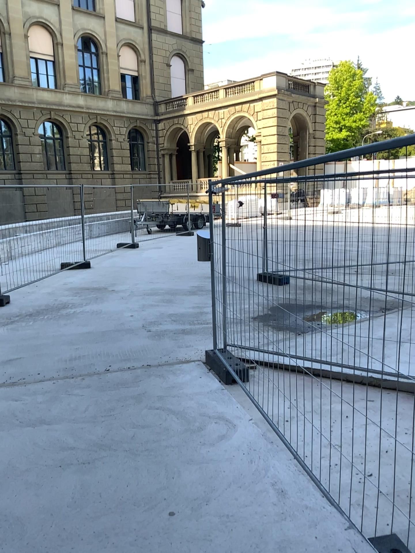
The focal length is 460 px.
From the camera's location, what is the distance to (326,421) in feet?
11.7

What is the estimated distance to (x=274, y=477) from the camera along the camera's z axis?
2.50 m

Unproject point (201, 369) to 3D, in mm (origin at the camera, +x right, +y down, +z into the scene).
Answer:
(-57, 1017, 4723)

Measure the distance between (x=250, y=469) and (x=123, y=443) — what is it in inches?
35.5

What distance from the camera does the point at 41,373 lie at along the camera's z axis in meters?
4.65

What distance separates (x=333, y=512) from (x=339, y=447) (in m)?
1.03

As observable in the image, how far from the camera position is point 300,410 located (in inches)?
149

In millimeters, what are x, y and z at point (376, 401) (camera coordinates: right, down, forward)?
(1381, 1071, 3748)

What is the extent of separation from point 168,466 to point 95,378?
199 centimetres

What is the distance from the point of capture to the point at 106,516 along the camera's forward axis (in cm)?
220

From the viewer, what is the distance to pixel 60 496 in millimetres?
2393

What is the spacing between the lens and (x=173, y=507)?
7.38ft

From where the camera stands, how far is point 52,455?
114 inches

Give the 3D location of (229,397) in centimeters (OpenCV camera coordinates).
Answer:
(19, 107, 388)

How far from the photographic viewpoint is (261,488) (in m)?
2.39
